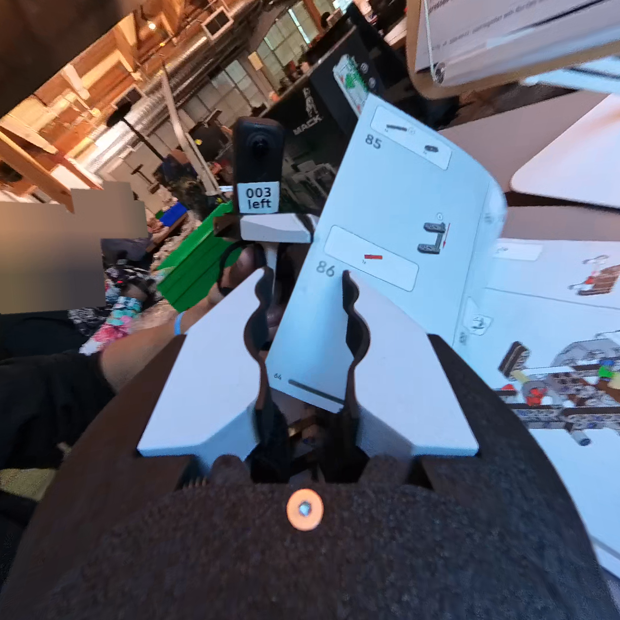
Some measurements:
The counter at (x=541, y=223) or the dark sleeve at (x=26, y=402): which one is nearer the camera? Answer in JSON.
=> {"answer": "counter"}
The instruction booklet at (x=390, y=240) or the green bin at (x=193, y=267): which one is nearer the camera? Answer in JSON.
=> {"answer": "instruction booklet"}
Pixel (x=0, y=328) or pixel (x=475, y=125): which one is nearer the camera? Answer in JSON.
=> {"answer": "pixel (x=475, y=125)"}
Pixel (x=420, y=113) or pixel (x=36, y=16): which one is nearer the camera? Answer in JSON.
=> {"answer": "pixel (x=420, y=113)"}
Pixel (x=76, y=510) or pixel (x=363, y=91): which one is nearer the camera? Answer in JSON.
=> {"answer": "pixel (x=76, y=510)"}
